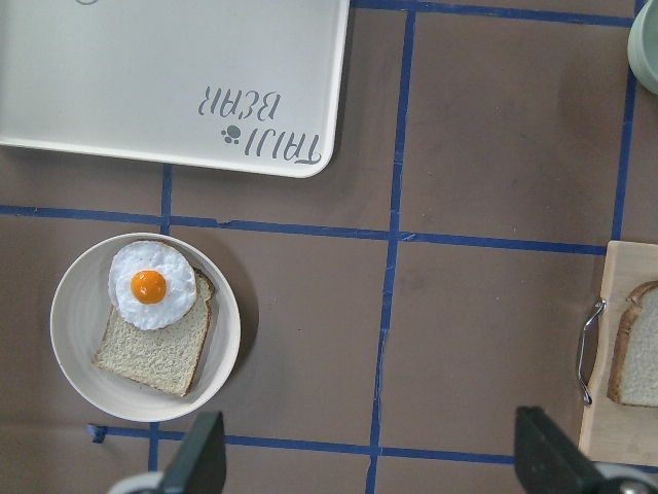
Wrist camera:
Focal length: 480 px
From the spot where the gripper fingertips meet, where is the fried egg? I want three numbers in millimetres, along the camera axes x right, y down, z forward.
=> (-192, -19, 320)
